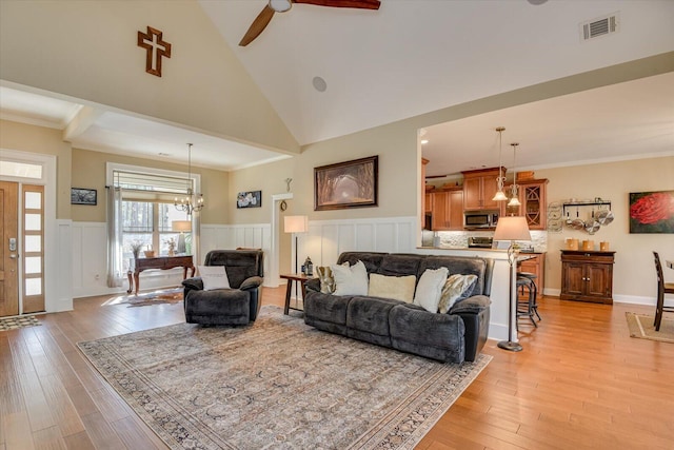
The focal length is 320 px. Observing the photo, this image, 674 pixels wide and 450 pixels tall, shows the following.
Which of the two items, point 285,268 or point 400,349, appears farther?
point 285,268

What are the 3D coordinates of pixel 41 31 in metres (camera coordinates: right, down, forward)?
(-2.71, -1.78, 2.95)

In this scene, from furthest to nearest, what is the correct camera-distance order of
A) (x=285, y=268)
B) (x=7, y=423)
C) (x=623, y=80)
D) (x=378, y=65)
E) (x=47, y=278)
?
1. (x=285, y=268)
2. (x=47, y=278)
3. (x=378, y=65)
4. (x=623, y=80)
5. (x=7, y=423)

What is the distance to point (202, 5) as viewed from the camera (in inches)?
156

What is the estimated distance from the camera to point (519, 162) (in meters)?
6.45

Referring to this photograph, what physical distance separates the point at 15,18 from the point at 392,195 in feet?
13.8

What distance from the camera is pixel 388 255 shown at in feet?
13.9

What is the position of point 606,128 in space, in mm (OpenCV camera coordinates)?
(3598, -1296, 4293)

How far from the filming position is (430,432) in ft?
6.60

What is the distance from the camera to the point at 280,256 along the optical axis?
7516mm

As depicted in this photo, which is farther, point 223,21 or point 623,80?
point 223,21

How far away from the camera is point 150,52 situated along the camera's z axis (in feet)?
11.9

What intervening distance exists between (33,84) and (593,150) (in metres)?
7.59

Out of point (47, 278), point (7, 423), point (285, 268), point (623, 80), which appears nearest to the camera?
point (7, 423)

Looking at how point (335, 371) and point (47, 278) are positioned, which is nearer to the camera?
point (335, 371)

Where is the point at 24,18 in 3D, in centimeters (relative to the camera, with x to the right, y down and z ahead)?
(-277, -183, 285)

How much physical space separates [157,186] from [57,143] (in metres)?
2.01

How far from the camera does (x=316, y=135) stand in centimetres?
541

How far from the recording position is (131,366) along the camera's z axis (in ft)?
9.75

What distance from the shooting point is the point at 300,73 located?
448 cm

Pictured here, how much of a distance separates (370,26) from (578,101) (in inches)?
92.2

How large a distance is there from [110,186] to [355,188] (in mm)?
4954

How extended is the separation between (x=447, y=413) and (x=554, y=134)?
166 inches
